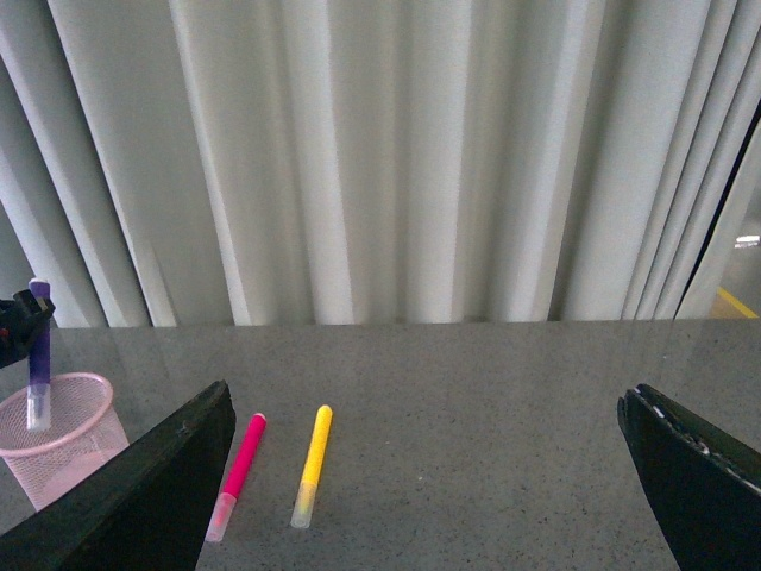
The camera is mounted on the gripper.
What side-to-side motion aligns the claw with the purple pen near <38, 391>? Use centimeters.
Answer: Left 29.0 cm.
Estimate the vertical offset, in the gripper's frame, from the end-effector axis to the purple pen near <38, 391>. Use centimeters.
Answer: Down 19.5 cm.
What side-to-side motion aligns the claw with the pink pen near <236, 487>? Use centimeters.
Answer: Left 13.5 cm.
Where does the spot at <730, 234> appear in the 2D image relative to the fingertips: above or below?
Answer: Above.
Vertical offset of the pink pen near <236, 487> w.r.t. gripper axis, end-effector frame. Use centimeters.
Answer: Down 28.4 cm.
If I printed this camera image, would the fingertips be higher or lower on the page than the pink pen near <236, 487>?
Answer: Higher.
